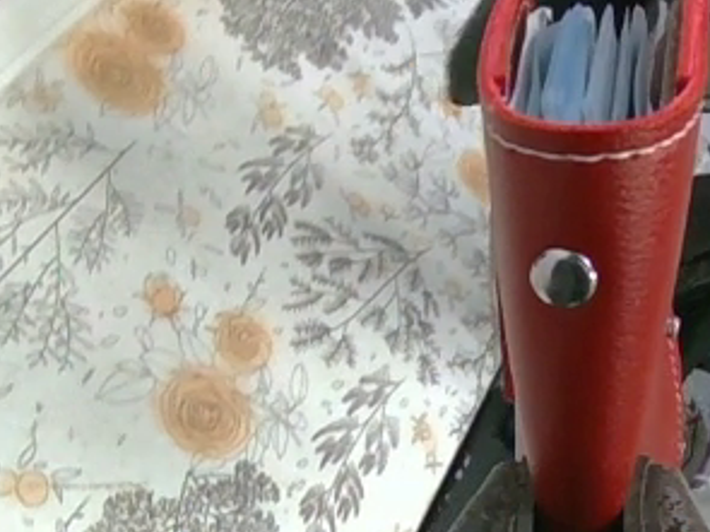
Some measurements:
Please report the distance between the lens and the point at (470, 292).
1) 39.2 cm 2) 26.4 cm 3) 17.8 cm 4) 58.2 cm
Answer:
4
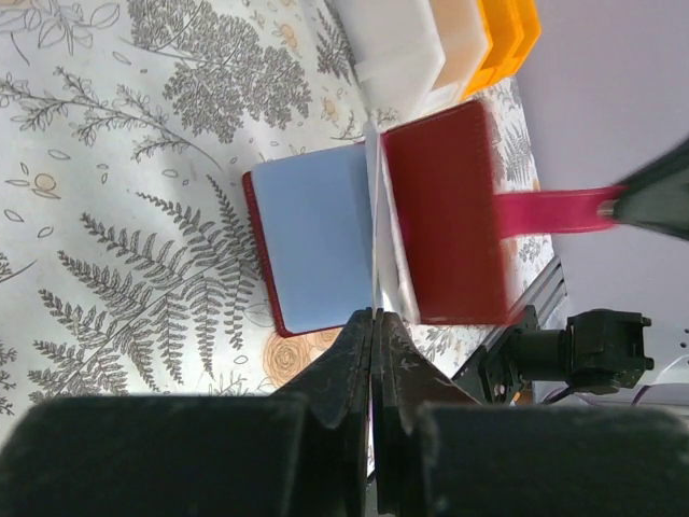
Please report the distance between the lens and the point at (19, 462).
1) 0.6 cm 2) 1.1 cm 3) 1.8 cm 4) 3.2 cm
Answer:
4
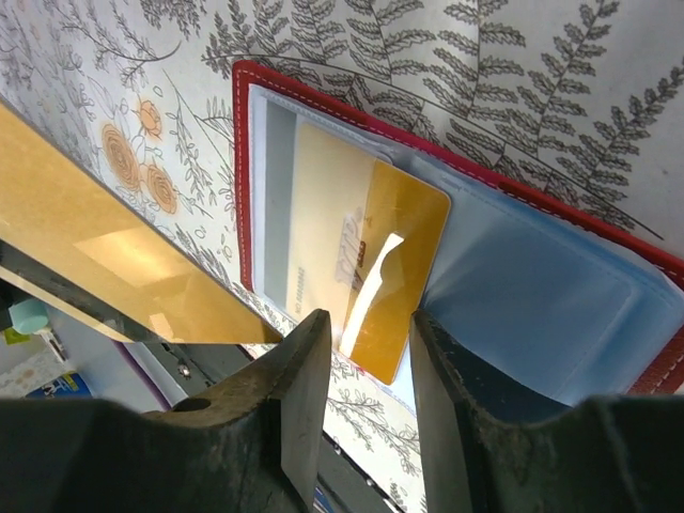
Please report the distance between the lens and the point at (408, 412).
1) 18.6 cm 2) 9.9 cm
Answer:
1
